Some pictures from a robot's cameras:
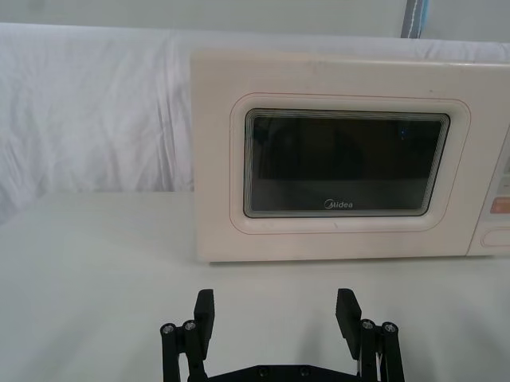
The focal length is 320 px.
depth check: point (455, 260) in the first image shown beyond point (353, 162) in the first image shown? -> Yes.
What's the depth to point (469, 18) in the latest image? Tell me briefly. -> The depth is 873 millimeters.
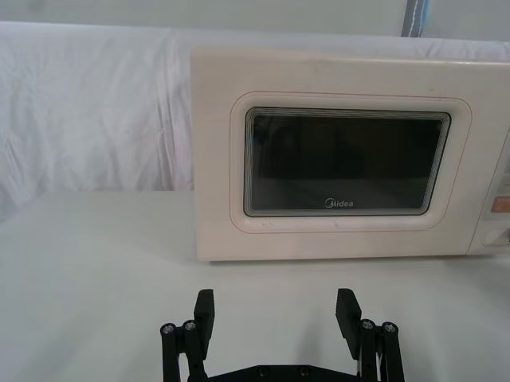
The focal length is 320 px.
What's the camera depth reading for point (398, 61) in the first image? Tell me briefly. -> That's 316 millimeters.
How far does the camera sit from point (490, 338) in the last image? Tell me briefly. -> The camera is 306 millimeters from point (490, 338) in the last image.
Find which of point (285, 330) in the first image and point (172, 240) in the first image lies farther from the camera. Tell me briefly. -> Point (172, 240) in the first image, it's more distant.
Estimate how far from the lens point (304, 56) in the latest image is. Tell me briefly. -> Approximately 300 millimeters.
